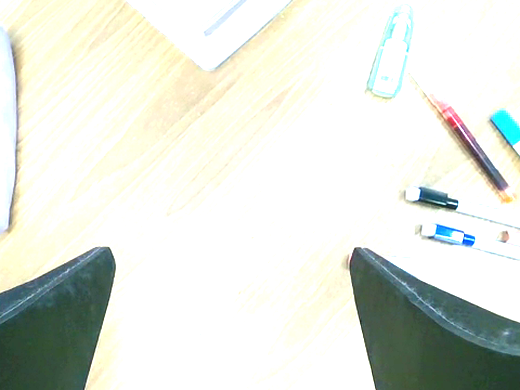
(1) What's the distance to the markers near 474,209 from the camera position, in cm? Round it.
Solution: 35
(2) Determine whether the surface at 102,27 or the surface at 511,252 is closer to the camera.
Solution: surface at 511,252
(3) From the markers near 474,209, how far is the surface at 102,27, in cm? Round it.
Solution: 37
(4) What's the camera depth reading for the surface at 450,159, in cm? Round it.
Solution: 36
